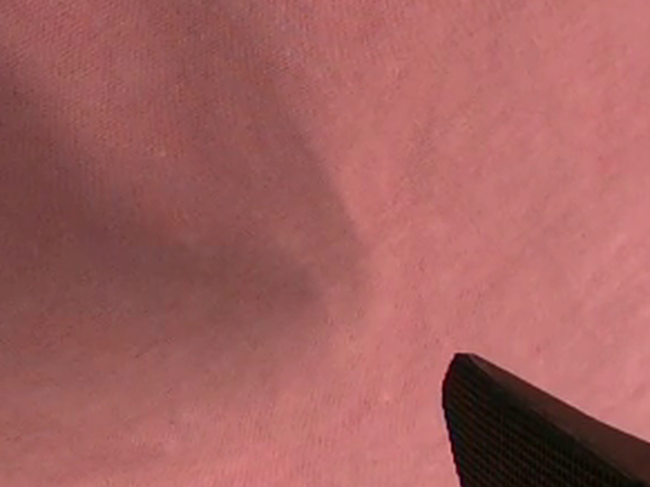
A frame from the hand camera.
Looking at this photo, what's the depth of the point at column 338, row 374, in cm?
18.2

Find the distance between the point at column 488, row 141 and the camera. I need it in cm.
16.9

If you measured from the camera, would the point at column 333, row 271 or the point at column 182, row 92 be closer?
point at column 182, row 92

At what distance from the camera does the point at column 452, row 434 appear, in cm?
15.2

Find the depth of the point at column 99, row 347. I need it in cm.
15.4

From this vantage point, how far off is the point at column 101, row 412, in cm?
16.1

